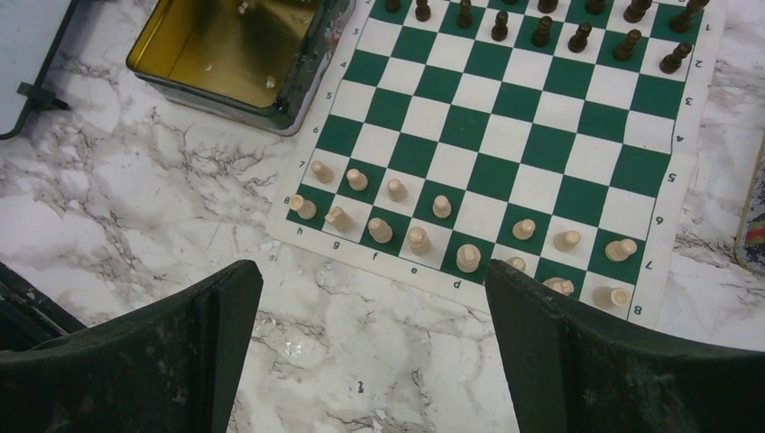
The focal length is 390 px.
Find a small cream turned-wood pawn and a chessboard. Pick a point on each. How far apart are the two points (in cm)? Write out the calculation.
Small cream turned-wood pawn: at (301, 205), depth: about 33.3 cm
Chessboard: at (498, 142), depth: about 34.7 cm
Difference in the image plane: about 18.0 cm
Depth difference = 34.7 - 33.3 = 1.4 cm
Total distance = sqrt(difference in the image plane^2 + depth difference^2) = sqrt(18.0^2 + 1.4^2) = 18.1 cm
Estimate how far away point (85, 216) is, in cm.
40.5
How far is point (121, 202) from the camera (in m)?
0.401
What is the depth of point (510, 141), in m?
0.346
